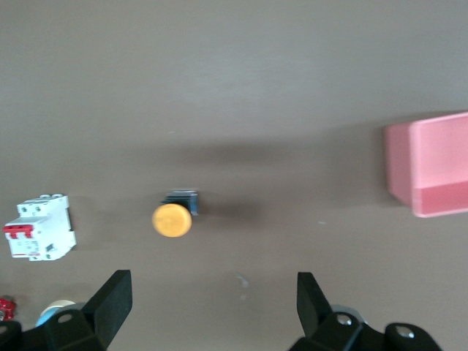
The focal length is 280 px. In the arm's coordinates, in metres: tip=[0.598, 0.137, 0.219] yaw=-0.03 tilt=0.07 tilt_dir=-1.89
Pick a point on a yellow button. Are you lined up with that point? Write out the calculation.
Yellow button: pixel (172, 218)
Where the gripper would land: (229, 190)
Gap right in the image ≈ -0.060 m
Gap up in the image ≈ -0.012 m
Image right, in the arm's axes = (cos(yaw), sin(yaw)) = (cos(-0.03), sin(-0.03)) = (1.000, -0.030)
Image up, in the arm's axes = (-sin(yaw), cos(yaw)) = (0.030, 1.000)
Move = gap right × image right + gap up × image up = -0.060 × (1.000, -0.030) + (-0.012) × (0.030, 1.000) = (-0.060, -0.010) m
Goal = tip + move = (0.598, 0.137) + (-0.060, -0.010) = (0.538, 0.127) m
Length of the move = √((-0.060)² + (-0.010)²) = 0.061 m
Lined up (within 0.02 m)? 0.061 ≥ 0.02, so no
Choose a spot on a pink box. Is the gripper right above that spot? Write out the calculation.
Pink box: pixel (431, 164)
Where the gripper would land: (229, 190)
Gap right in the image ≈ 0.270 m
Gap up in the image ≈ 0.032 m
Image right, in the arm's axes = (cos(yaw), sin(yaw)) = (cos(-0.03), sin(-0.03)) = (1.000, -0.030)
Image up, in the arm's axes = (-sin(yaw), cos(yaw)) = (0.030, 1.000)
Move = gap right × image right + gap up × image up = 0.270 × (1.000, -0.030) + 0.032 × (0.030, 1.000) = (0.271, 0.024) m
Goal = tip + move = (0.598, 0.137) + (0.271, 0.024) = (0.869, 0.161) m
Length of the move = √(0.271² + 0.024²) = 0.272 m
Lined up (within 0.02 m)? 0.272 ≥ 0.02, so no
